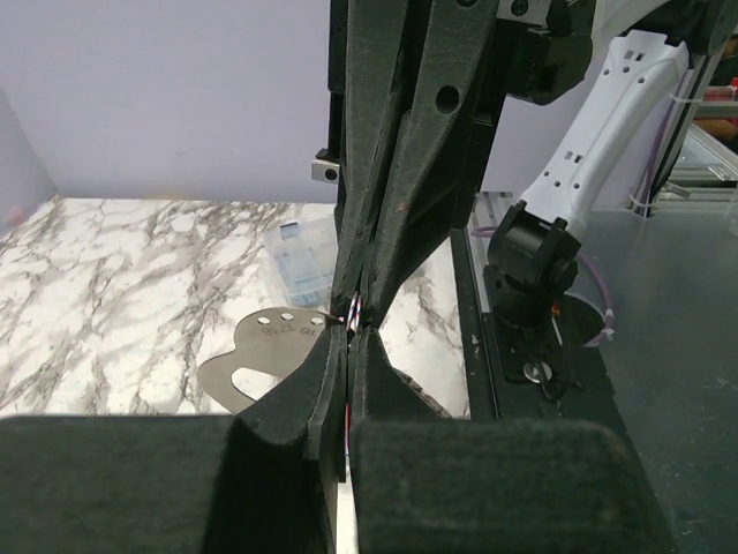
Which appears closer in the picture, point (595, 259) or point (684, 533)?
point (684, 533)

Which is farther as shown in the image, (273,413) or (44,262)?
(44,262)

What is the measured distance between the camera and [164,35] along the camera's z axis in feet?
2.145

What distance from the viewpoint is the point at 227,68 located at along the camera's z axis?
67.8 cm

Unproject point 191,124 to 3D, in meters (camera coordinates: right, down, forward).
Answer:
(-0.297, -0.260, 0.736)

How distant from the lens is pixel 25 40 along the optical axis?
0.671 meters

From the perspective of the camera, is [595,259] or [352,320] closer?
[352,320]

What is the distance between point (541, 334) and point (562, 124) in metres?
0.380

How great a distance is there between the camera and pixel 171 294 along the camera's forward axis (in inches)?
23.73

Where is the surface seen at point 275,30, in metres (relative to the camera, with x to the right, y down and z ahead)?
(-0.140, -0.360, 0.641)

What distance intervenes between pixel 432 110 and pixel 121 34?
27.87 inches

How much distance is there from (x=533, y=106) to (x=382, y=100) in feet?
2.110

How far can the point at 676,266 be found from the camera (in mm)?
638

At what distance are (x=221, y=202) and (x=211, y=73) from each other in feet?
0.683

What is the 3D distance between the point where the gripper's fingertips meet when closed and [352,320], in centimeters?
0.8

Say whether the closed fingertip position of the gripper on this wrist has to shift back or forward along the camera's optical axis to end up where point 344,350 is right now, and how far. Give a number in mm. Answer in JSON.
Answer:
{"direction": "back", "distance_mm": 27}

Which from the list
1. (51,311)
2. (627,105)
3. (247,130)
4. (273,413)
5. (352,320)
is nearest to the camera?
(273,413)

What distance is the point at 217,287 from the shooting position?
615mm

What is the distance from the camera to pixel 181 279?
0.628 metres

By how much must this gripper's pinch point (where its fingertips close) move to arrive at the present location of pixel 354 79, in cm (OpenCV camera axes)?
(0.0, -8.9, 0.6)

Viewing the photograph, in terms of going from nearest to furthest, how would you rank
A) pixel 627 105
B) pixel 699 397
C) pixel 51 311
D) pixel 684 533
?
1. pixel 684 533
2. pixel 627 105
3. pixel 699 397
4. pixel 51 311

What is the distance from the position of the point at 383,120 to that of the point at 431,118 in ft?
0.054

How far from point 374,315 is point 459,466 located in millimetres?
118

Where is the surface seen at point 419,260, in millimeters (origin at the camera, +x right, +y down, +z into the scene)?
(19, -9, 183)

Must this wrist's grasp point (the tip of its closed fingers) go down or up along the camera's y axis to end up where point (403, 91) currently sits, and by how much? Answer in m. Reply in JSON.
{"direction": "up", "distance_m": 0.085}

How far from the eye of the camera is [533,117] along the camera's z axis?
2.349 ft

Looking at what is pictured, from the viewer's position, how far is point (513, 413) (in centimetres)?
46.2
